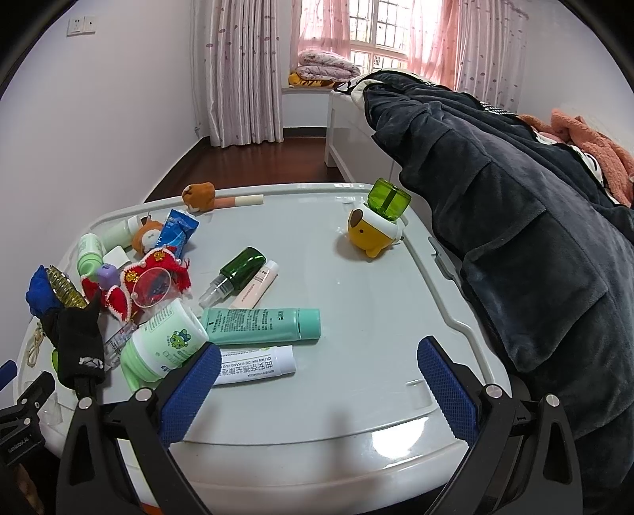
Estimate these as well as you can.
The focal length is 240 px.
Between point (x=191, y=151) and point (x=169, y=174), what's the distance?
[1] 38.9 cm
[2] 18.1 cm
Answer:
[1] 38.9 cm
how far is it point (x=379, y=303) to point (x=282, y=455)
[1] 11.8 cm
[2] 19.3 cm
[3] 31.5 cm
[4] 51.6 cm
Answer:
[2] 19.3 cm
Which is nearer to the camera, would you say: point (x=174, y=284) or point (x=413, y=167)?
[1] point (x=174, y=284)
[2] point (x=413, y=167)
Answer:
[1] point (x=174, y=284)
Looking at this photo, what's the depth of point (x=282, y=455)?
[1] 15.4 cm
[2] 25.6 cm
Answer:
[1] 15.4 cm
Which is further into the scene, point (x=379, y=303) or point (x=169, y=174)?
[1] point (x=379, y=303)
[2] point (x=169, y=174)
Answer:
[2] point (x=169, y=174)
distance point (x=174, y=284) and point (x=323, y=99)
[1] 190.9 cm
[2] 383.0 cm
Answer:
[1] 190.9 cm
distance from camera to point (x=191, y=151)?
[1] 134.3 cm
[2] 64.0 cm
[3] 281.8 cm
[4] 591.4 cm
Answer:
[1] 134.3 cm
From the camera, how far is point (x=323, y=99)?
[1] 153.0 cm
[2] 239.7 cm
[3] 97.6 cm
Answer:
[1] 153.0 cm
